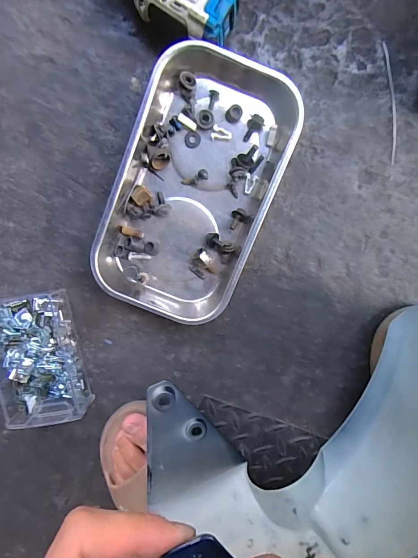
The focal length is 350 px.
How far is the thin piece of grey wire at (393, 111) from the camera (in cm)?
34.4
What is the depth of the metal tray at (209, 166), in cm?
33.7
